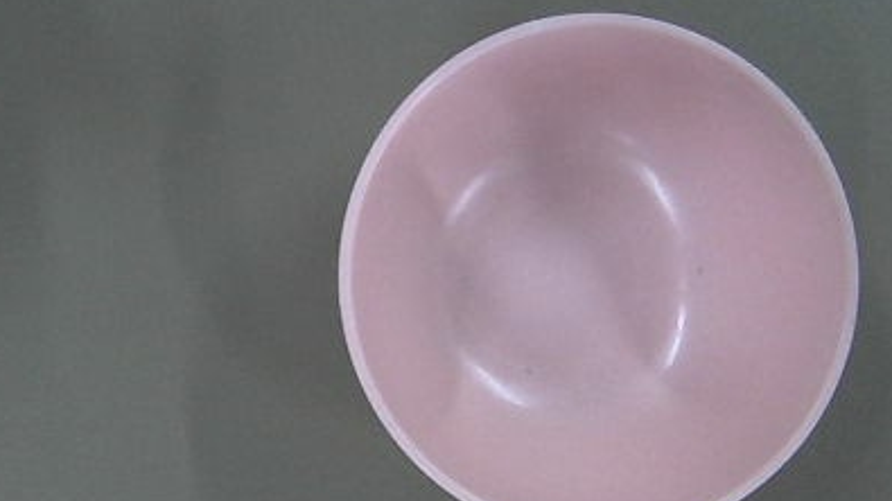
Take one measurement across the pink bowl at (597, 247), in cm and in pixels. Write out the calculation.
True span ≈ 13.4 cm
Edge pixels: (339, 276), (856, 276)
Span in the image = 856 − 339 = 517 px
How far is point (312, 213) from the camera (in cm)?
32.1
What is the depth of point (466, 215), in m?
0.316
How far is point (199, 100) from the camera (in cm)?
31.8
